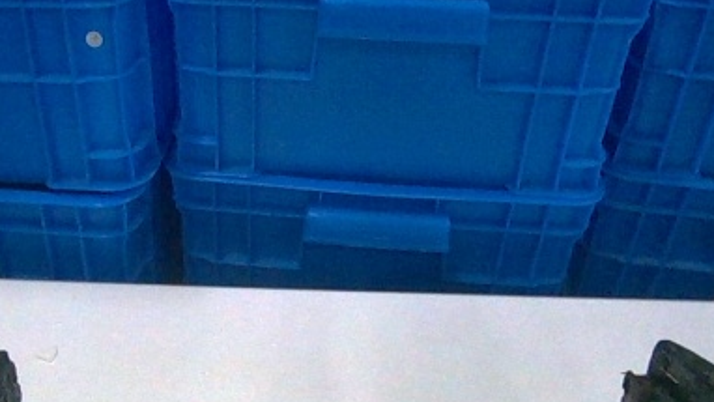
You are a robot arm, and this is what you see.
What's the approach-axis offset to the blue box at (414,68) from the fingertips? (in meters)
0.389 meters
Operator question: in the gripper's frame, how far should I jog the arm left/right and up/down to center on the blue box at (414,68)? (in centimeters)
right by 9.0 centimeters, then down by 11.2 centimeters
